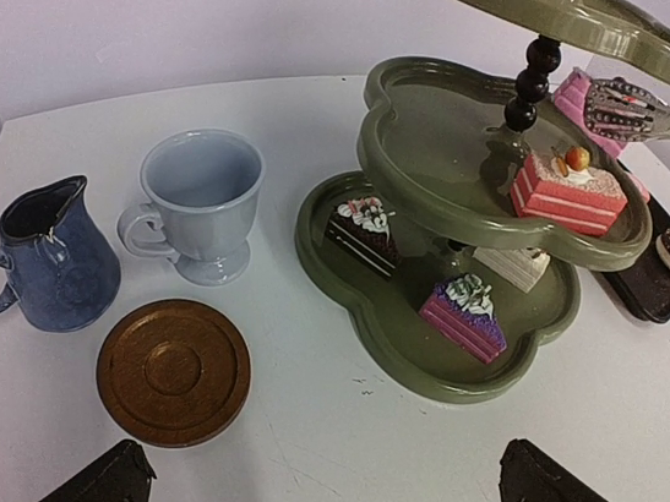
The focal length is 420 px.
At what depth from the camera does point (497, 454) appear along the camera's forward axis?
0.882ft

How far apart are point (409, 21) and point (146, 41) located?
38.6 cm

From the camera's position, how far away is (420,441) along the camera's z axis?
0.885 ft

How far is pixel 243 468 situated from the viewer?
239mm

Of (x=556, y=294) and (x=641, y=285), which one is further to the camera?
(x=641, y=285)

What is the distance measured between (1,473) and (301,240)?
0.995 ft

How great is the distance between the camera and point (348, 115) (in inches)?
20.18

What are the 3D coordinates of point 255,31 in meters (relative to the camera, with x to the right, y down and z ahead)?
(-0.106, -0.297, 0.503)

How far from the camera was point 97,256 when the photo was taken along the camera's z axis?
0.278 meters

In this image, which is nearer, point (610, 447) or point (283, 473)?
point (283, 473)

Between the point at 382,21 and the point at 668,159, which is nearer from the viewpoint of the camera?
the point at 382,21

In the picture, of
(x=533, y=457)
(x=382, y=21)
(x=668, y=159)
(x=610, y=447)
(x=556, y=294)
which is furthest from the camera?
(x=668, y=159)

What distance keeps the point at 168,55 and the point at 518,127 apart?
44.2 centimetres

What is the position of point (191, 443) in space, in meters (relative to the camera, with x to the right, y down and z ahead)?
(-0.092, 0.124, 0.238)

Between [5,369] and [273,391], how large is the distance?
21.0 cm

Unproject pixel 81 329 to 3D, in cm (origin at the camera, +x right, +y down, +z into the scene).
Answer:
(-19.3, 6.0, 27.5)

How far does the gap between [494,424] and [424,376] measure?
70 mm

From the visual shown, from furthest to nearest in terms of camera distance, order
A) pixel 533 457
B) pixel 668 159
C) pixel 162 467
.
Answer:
pixel 668 159, pixel 162 467, pixel 533 457

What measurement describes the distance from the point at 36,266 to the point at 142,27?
358mm

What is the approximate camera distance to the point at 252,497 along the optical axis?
22.7 centimetres

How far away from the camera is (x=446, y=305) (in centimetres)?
30.8

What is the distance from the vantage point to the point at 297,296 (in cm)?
33.1

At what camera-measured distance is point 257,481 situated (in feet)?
0.770
